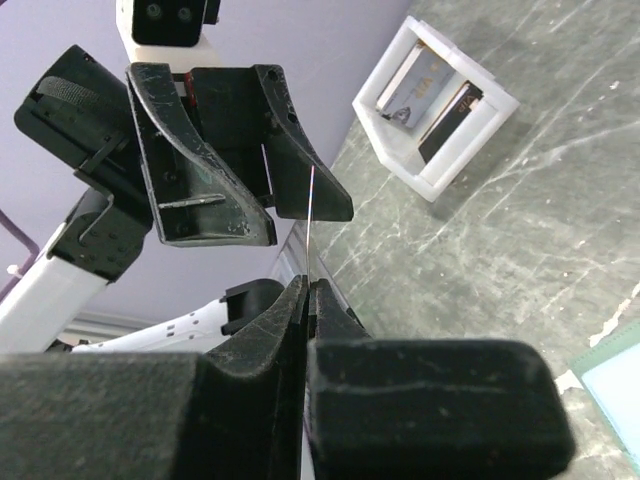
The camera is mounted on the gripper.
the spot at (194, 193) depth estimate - 22.1 centimeters
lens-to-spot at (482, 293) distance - 34.8 centimeters
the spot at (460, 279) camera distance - 37.5 centimeters
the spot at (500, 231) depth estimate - 35.1 centimeters
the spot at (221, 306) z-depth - 43.5 centimeters
